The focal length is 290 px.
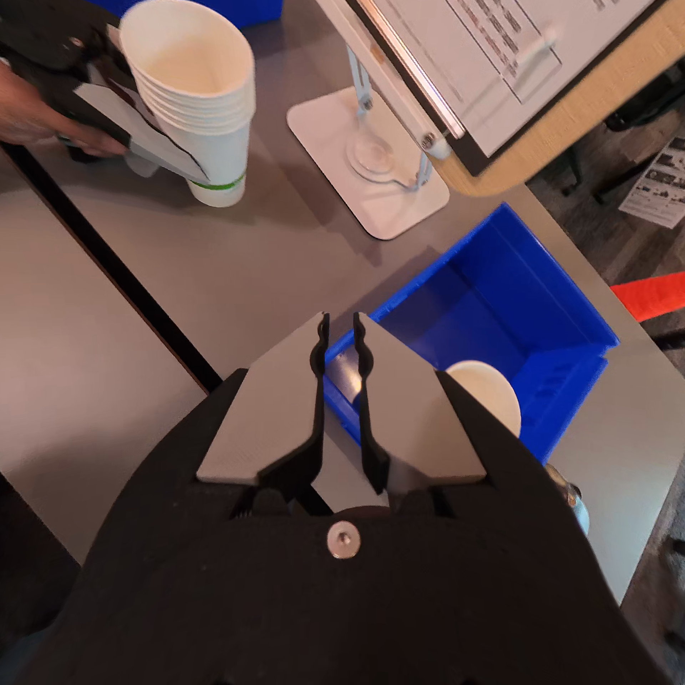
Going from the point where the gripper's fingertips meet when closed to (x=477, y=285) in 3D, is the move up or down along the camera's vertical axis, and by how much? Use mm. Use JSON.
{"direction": "up", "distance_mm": 68}

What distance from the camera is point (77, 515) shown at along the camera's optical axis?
9.79 inches

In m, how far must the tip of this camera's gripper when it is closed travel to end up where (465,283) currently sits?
0.325

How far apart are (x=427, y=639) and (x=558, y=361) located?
1.380ft

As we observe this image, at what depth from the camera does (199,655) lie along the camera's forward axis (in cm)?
3.8

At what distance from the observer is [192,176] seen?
0.272 metres

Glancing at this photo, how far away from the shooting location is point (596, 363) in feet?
1.059

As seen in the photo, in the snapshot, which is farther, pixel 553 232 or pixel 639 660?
pixel 553 232

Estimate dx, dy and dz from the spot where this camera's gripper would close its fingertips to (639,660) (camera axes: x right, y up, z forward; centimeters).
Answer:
(4.2, -6.0, -11.2)

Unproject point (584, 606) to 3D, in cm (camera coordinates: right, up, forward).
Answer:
(3.8, -4.2, 4.6)

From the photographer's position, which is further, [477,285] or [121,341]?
[477,285]

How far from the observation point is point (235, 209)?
0.347 metres

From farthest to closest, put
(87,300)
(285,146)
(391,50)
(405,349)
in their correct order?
(285,146) → (87,300) → (391,50) → (405,349)

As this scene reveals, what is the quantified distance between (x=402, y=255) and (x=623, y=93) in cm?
23.8

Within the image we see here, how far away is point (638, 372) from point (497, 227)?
0.381m

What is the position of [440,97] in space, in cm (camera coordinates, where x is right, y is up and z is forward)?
(8.3, 20.8, 24.4)

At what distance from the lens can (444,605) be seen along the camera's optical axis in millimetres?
43

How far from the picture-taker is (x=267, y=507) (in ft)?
0.188

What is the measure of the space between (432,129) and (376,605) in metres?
0.307

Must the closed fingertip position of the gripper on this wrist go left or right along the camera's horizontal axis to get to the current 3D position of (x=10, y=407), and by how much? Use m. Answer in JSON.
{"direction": "left", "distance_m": 0.291}

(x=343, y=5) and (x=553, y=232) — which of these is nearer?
(x=343, y=5)

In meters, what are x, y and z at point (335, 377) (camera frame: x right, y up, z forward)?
(-0.008, -0.041, 0.335)

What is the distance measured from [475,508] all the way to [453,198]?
48.9 cm

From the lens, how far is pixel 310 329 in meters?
0.117

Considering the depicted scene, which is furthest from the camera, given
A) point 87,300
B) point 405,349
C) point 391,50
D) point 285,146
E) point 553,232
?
point 553,232

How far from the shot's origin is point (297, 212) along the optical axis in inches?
14.55

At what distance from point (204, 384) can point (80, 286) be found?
153 millimetres
